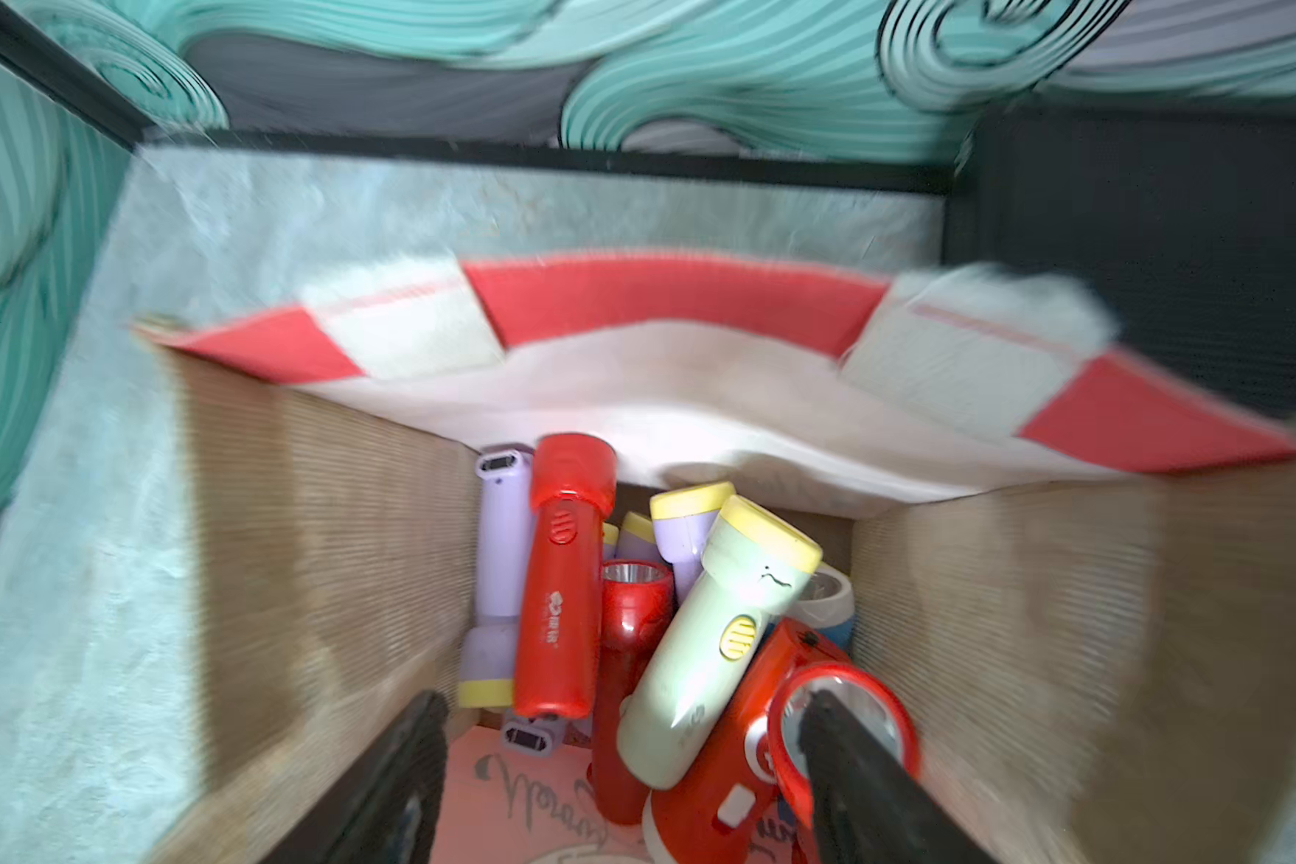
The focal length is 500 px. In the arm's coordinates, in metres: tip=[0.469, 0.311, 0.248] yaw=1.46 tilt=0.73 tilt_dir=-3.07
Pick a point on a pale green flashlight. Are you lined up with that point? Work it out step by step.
Pale green flashlight: pixel (720, 637)
Where the gripper would land, going straight down: (660, 634)
Error right in the image ≈ 0.026 m
Error up in the image ≈ 0.002 m
Image right, in the arm's axes = (cos(yaw), sin(yaw)) = (cos(1.46), sin(1.46)) = (0.111, 0.994)
Image up, in the arm's axes = (-sin(yaw), cos(yaw)) = (-0.994, 0.111)
Move = error right × image right + error up × image up = 0.026 × (0.111, 0.994) + 0.002 × (-0.994, 0.111) = (0.001, 0.026) m
New position = tip + move = (0.469, 0.311) + (0.001, 0.026) = (0.470, 0.337) m
Length of the move = √(0.001² + 0.026²) = 0.026 m
Lined up (within 0.02 m)? 0.026 ≥ 0.02, so no
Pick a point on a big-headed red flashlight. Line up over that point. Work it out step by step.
Big-headed red flashlight: pixel (736, 773)
Where the gripper would land, going straight down: (660, 634)
Error right in the image ≈ 0.031 m
Error up in the image ≈ -0.050 m
Image right, in the arm's axes = (cos(yaw), sin(yaw)) = (cos(1.46), sin(1.46)) = (0.111, 0.994)
Image up, in the arm's axes = (-sin(yaw), cos(yaw)) = (-0.994, 0.111)
Move = error right × image right + error up × image up = 0.031 × (0.111, 0.994) + (-0.050) × (-0.994, 0.111) = (0.053, 0.025) m
New position = tip + move = (0.469, 0.311) + (0.053, 0.025) = (0.522, 0.336) m
Length of the move = √(0.053² + 0.025²) = 0.059 m
Lined up before the move (within 0.02 m)? 0.059 ≥ 0.02, so no
